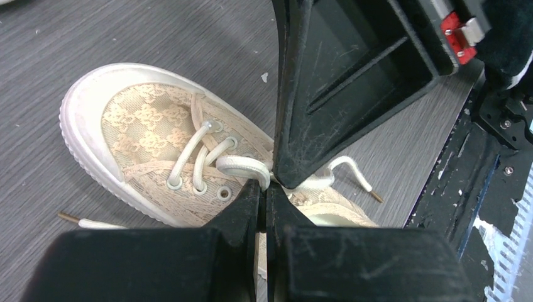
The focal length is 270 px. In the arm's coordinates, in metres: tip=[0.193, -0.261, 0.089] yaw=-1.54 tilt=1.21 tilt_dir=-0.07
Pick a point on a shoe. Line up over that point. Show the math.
Shoe: at (150, 130)
Spot straight below the gripper: (261, 185)
Gap right in the picture ≈ -0.066 m
Gap up in the picture ≈ 0.039 m
Picture right, in the arm's axes = (cos(yaw), sin(yaw)) = (cos(-1.54), sin(-1.54)) = (0.031, -1.000)
Picture up, in the arm's axes = (-sin(yaw), cos(yaw)) = (1.000, 0.031)
Move = gap right · picture right + gap up · picture up = -0.066 · (0.031, -1.000) + 0.039 · (1.000, 0.031) = (0.037, 0.067) m
Target = tip + move = (0.193, -0.261) + (0.037, 0.067) = (0.230, -0.194) m
Distance to move = √(0.037² + 0.067²) = 0.077 m
Already lined up (within 0.02 m)? 0.077 ≥ 0.02, so no
